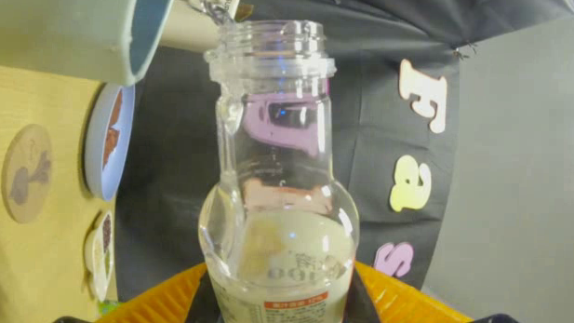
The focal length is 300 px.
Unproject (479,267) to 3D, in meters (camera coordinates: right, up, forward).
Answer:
(0.952, -0.625, 1.215)

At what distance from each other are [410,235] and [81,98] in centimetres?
133.1

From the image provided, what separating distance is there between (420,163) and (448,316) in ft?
4.290

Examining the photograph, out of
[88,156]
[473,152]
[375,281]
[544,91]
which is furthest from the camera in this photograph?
[473,152]

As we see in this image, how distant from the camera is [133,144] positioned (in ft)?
2.488

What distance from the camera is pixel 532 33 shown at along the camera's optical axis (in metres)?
1.063

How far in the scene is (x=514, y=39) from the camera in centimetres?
116.4

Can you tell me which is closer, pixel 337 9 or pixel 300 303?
pixel 300 303

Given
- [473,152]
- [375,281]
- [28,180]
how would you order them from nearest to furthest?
1. [375,281]
2. [28,180]
3. [473,152]

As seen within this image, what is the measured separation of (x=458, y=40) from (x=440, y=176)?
835mm

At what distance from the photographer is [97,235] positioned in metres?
0.383

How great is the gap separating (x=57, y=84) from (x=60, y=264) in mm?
239

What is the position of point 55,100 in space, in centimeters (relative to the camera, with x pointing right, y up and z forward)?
(-22.9, 6.4, 23.2)

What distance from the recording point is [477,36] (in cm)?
123.7

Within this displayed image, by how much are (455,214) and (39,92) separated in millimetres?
1661

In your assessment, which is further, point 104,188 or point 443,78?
point 443,78

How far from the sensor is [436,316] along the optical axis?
86 millimetres

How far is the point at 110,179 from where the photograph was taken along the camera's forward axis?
420 mm

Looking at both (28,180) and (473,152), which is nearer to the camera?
(28,180)

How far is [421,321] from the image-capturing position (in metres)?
0.084

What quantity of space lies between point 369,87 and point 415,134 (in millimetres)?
336

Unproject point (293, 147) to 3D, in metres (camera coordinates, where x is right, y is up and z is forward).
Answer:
(0.002, 0.005, 0.096)

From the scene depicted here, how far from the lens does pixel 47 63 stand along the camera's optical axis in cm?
6.9
